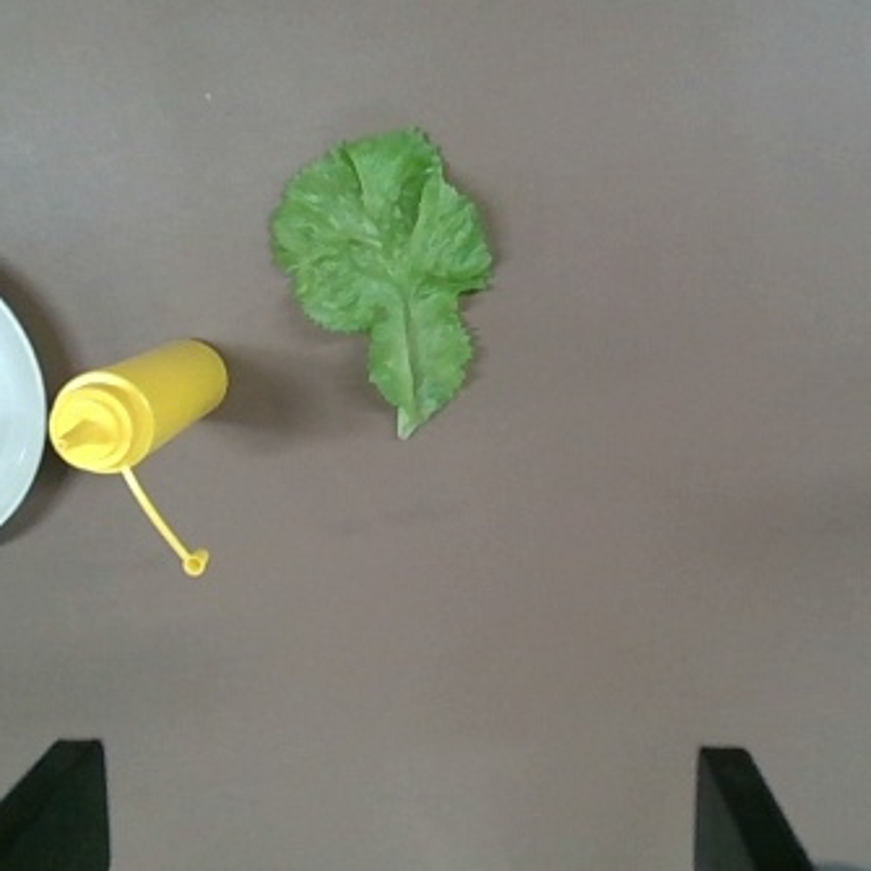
- Swiping the yellow squeeze bottle seen at (x=115, y=414) toward the gripper: right or left, from the camera's view?
= right
- Viewing this image upside down (turned, not mirrored), which side of the yellow squeeze bottle seen at (x=115, y=414) is the green lettuce leaf seen at (x=380, y=245) on, right or left?
= left
- Plotting raw top-origin pixel (x, y) centers on a standard y-up chart, which point sits nearer the chart's top, the yellow squeeze bottle seen at (x=115, y=414) or the green lettuce leaf seen at (x=380, y=245)?
= the yellow squeeze bottle
